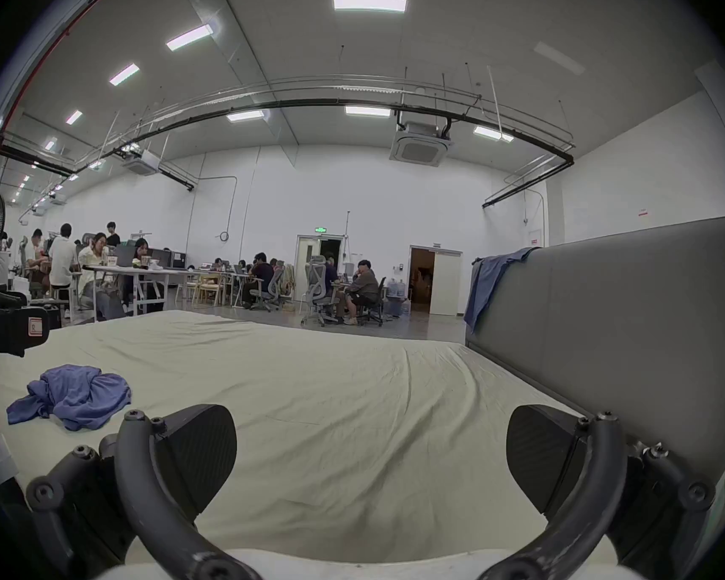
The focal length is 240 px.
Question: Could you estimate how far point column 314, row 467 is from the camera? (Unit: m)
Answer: 0.33 m

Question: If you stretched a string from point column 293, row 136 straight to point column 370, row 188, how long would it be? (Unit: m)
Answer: 3.11 m

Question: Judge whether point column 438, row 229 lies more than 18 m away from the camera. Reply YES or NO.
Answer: NO

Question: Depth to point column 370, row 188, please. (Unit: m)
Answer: 7.24 m

